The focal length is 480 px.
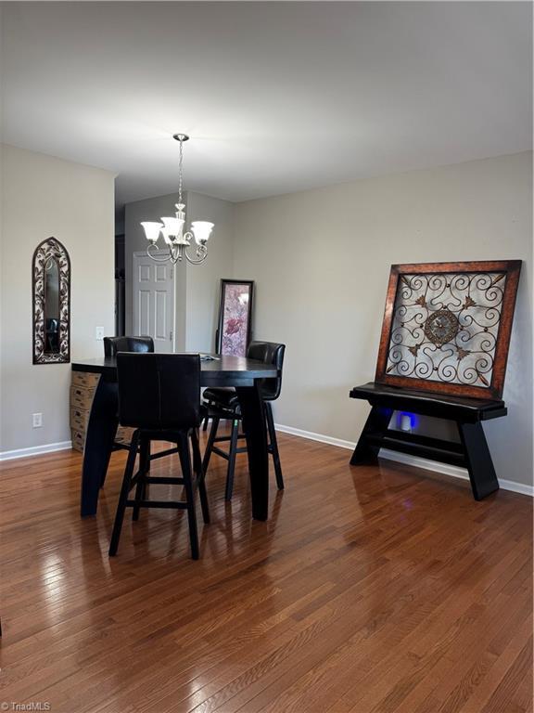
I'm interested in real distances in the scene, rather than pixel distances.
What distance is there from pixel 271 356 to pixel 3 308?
2277mm

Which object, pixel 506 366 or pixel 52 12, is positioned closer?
pixel 52 12

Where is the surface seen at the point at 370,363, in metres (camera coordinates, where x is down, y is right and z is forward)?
(0.07, 1.00, 4.67)

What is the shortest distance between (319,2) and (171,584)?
2654 mm

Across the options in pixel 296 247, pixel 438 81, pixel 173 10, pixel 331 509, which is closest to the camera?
pixel 173 10

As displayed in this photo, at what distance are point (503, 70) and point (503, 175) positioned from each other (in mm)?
1467

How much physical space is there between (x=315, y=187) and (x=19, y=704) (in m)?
4.69

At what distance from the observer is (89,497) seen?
3.02 meters

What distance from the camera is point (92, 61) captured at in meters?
2.53

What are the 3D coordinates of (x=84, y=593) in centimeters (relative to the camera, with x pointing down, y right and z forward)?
(108, -83, 221)

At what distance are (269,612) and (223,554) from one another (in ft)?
1.82

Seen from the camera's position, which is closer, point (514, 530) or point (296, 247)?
point (514, 530)

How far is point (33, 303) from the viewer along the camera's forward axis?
421cm

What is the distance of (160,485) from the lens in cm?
368

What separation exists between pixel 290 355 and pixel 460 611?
3475 mm

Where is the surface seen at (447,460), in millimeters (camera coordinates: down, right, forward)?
(796, 1377, 3688)

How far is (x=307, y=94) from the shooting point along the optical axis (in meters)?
2.85

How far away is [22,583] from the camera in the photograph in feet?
7.47

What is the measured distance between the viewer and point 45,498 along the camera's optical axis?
10.8ft

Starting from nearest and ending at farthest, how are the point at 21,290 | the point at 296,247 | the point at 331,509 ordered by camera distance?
the point at 331,509 → the point at 21,290 → the point at 296,247

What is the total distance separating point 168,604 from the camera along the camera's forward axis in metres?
2.15

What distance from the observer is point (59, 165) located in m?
4.29

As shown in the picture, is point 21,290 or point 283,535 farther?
point 21,290
